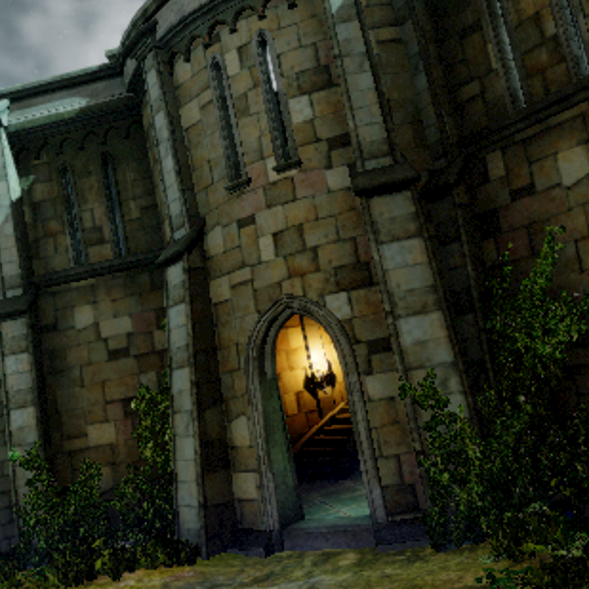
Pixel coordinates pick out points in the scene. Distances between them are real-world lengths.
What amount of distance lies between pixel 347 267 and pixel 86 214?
6.73 meters

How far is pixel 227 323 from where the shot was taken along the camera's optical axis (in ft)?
36.1

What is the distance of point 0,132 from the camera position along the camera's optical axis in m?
13.4

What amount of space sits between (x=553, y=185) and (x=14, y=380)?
10.7 m

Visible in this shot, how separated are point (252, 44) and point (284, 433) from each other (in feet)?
22.7

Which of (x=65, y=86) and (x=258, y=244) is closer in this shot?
(x=258, y=244)

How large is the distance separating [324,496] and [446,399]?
578 cm

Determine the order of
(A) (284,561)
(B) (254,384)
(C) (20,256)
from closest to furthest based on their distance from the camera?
(A) (284,561), (B) (254,384), (C) (20,256)

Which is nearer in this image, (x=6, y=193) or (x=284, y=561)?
(x=284, y=561)

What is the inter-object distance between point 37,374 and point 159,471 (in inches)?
131

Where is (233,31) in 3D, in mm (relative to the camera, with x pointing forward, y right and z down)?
(11032, -1128, -4741)

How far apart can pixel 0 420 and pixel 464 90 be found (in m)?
11.2

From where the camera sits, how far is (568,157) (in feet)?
29.6

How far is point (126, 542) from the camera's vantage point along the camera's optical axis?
36.5 ft

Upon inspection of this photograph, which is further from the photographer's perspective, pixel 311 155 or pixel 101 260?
pixel 101 260

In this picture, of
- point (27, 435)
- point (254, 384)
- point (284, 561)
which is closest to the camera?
point (284, 561)

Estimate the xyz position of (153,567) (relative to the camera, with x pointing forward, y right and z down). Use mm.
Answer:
(9612, -2284, 4372)

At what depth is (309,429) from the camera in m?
18.1

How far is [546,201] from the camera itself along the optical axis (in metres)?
9.25

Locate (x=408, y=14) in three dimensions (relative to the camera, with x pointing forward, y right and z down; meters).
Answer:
(10.52, 1.91, -4.74)

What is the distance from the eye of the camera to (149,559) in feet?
31.6

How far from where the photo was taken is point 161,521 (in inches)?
463

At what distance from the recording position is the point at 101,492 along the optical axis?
11.9 metres
